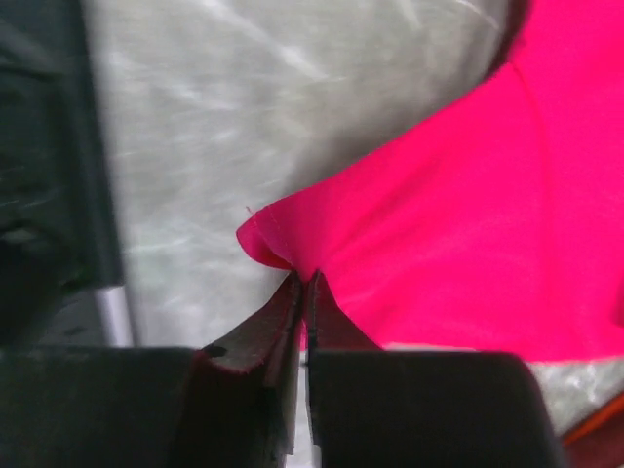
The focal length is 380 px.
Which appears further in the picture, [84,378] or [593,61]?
[593,61]

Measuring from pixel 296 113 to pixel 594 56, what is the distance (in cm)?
11.9

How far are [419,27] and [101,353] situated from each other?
0.152m

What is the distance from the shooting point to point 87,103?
157 mm

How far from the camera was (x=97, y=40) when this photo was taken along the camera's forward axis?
14.4cm

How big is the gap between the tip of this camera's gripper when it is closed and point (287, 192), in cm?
5.4

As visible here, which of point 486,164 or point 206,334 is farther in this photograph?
point 206,334

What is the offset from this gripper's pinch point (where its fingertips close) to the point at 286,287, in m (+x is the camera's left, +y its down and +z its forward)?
(0.006, -0.001, -0.025)

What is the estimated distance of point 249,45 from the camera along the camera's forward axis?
0.146 m

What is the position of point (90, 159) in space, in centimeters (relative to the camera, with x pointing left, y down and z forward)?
(10.3, -3.3, 17.1)

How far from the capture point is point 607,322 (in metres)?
0.239

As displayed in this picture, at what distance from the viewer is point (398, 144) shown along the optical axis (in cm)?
16.8

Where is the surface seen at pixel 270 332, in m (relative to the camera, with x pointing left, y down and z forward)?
(0.011, 0.023, 0.086)

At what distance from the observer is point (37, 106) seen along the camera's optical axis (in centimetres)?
15.1

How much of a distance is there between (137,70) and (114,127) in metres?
0.028

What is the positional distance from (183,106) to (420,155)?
0.104m

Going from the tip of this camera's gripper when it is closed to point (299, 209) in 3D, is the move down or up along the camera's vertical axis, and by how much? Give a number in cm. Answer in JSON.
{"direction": "up", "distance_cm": 2.8}

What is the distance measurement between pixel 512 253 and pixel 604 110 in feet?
0.270

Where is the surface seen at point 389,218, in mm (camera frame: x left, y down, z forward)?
(-34, -6, 186)

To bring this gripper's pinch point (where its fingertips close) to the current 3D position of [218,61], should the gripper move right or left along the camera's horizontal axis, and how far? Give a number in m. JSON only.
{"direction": "left", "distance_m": 0.034}

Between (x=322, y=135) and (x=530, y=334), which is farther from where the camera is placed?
(x=530, y=334)

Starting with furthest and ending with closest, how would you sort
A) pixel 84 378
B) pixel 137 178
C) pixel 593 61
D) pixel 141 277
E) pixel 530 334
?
pixel 530 334 → pixel 141 277 → pixel 137 178 → pixel 593 61 → pixel 84 378

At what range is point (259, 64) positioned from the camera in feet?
0.494

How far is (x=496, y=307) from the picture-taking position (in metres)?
0.232

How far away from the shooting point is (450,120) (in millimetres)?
164

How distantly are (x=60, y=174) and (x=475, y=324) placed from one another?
23.9cm

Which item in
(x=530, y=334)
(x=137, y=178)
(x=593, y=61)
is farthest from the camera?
(x=530, y=334)
